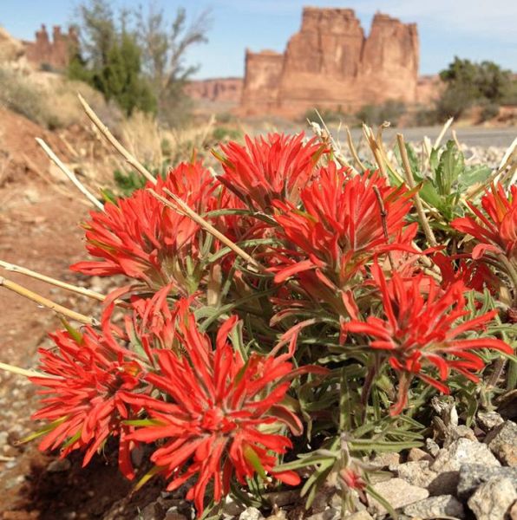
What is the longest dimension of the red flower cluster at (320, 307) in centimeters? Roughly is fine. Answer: 18 cm
